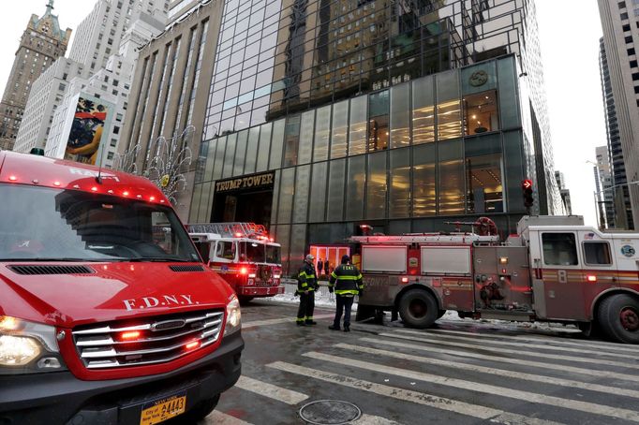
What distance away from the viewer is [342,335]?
830 centimetres

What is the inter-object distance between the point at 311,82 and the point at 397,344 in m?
24.4

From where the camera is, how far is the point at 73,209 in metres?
3.53

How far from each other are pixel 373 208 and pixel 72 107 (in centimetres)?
8759

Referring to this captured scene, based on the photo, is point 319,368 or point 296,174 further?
point 296,174

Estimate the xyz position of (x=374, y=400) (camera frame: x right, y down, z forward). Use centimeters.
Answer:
(67, 230, 412)

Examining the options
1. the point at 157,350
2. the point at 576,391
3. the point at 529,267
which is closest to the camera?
the point at 157,350

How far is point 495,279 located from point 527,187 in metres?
4.42

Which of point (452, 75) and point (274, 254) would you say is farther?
point (452, 75)

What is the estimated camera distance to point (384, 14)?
82.9 ft

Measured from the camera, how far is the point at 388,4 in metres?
25.3

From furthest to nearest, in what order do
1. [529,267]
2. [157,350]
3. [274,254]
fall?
[274,254] → [529,267] → [157,350]

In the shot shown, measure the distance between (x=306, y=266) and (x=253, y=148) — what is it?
69.6ft

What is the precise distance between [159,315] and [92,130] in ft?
291

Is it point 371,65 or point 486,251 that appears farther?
point 371,65

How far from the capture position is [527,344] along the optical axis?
775 cm

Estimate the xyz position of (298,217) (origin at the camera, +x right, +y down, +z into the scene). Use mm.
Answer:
(-1539, 376, 24594)

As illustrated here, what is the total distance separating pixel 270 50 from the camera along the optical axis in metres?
30.8

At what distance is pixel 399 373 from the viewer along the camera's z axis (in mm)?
5172

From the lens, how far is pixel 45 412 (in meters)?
1.97

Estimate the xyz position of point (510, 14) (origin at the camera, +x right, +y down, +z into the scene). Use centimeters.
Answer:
(1265, -1314, 2234)

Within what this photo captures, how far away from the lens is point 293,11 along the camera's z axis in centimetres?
3067

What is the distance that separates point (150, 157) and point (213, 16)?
18537mm
